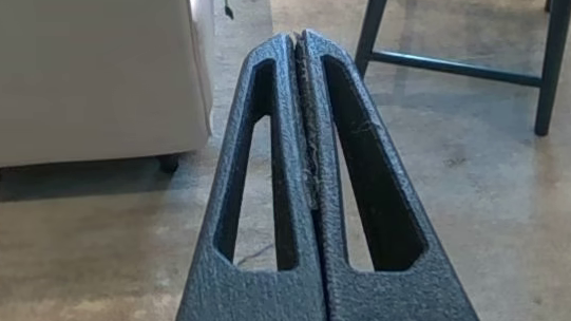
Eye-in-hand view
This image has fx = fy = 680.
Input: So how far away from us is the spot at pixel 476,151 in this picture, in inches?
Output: 53.1 inches
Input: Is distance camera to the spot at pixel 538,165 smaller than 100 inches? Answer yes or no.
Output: Yes
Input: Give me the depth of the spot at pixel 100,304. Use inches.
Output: 46.5 inches
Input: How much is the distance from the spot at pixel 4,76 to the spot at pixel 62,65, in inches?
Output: 3.6 inches
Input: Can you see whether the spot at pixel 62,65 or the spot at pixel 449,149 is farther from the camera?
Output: The spot at pixel 449,149
